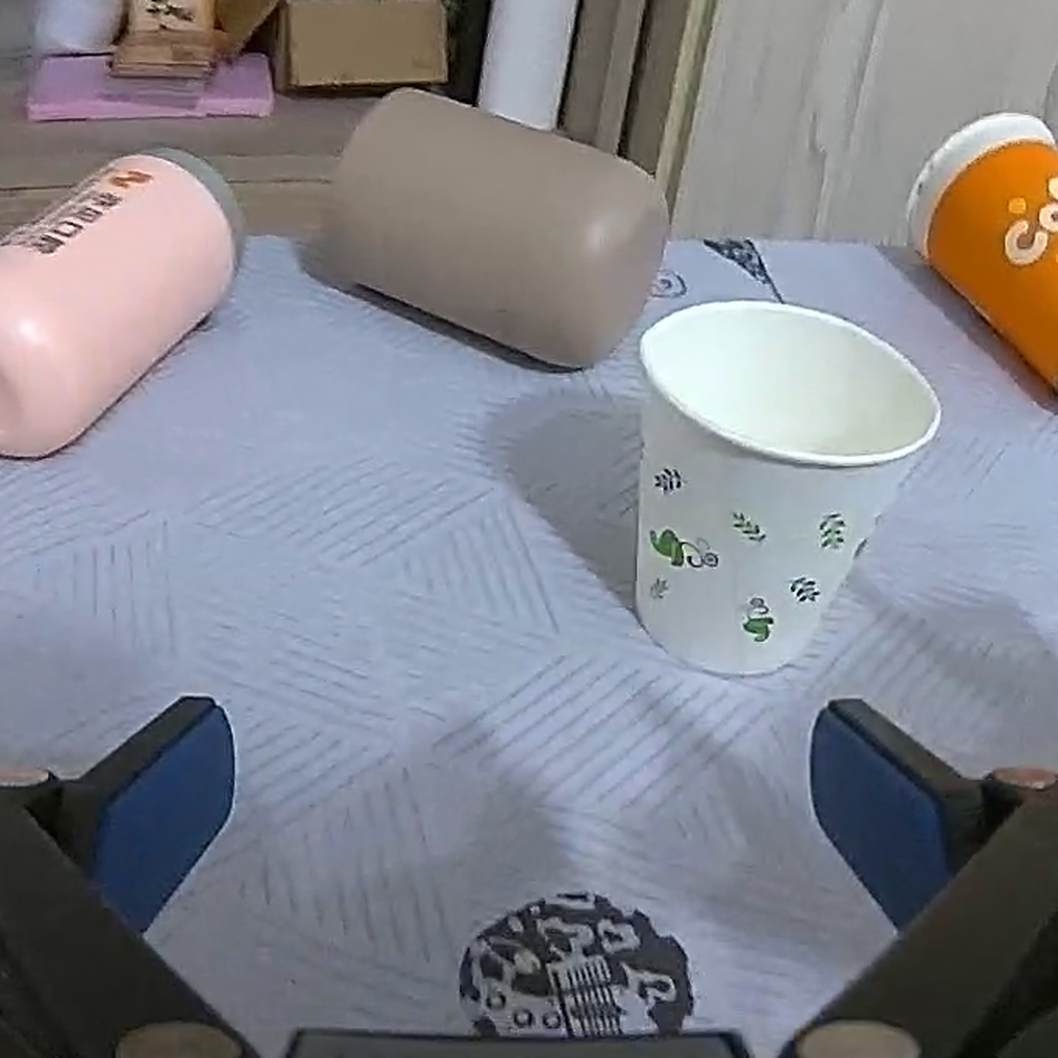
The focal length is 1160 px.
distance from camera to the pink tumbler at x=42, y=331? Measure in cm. About 30.5 centimetres.
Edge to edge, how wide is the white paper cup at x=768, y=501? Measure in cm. About 6.2 centimetres.
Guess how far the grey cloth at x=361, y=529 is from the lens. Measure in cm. About 33.0 centimetres.
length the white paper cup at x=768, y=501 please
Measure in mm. About 95 millimetres.
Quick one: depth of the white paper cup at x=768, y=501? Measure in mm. About 264 millimetres.
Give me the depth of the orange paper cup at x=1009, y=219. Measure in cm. About 46.4 centimetres.
